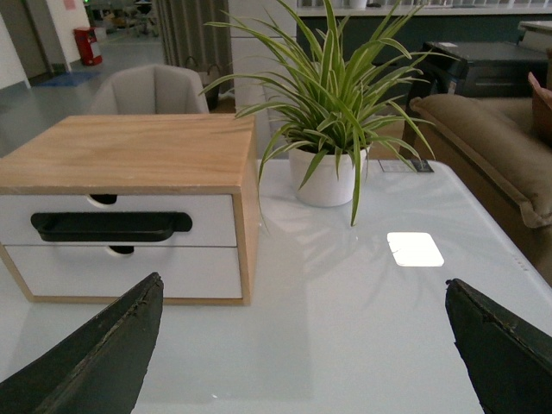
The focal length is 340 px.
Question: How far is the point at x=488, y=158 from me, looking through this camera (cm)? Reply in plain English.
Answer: 114.1 centimetres or so.

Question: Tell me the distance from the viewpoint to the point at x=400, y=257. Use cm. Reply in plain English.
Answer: I'd say 60.9 centimetres.

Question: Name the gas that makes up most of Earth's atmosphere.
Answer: Nitrogen

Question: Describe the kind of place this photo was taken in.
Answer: It looks like an indoor office space.

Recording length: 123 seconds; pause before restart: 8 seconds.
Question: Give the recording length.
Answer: 123 seconds

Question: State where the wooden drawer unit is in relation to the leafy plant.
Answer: The drawer unit is next to the plant, on its left.

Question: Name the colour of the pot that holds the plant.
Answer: White

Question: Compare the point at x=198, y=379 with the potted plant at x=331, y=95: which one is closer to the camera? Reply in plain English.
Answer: The point at x=198, y=379 is nearer.

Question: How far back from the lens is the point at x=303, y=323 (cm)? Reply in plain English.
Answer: Looks like 49.1 centimetres.

